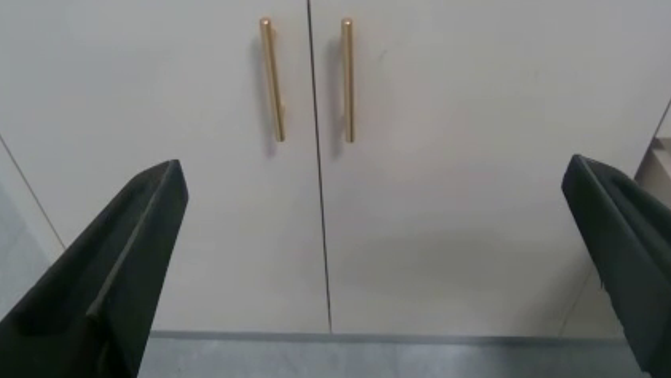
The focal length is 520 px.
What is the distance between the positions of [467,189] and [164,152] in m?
0.397

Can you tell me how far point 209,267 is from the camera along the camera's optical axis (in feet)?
2.698

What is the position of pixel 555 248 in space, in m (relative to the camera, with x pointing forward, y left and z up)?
(0.769, -0.329, -0.088)

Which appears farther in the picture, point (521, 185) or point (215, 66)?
point (521, 185)

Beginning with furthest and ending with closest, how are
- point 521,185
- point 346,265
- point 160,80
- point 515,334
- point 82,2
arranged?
point 515,334 > point 346,265 > point 521,185 > point 160,80 > point 82,2

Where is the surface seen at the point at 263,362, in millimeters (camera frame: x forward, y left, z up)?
(1019, 140, -343)

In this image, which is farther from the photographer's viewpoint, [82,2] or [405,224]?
[405,224]

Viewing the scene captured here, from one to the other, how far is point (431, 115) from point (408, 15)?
13.0 centimetres

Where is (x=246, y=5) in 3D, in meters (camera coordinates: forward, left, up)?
(0.527, 0.089, 0.184)

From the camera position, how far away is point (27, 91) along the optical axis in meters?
0.606

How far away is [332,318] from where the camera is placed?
92.2 centimetres

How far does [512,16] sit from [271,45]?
245 mm

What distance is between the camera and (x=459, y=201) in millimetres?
709

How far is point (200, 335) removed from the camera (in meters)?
1.055

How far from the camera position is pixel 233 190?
706 mm

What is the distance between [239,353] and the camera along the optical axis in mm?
1033

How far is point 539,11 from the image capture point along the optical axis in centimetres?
52.2

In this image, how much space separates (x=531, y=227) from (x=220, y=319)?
0.550 metres

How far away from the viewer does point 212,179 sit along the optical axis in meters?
0.693

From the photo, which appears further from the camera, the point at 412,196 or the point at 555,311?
the point at 555,311

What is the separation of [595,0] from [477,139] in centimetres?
19.6

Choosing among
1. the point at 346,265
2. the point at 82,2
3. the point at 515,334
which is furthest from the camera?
the point at 515,334

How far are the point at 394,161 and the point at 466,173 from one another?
9.6 centimetres
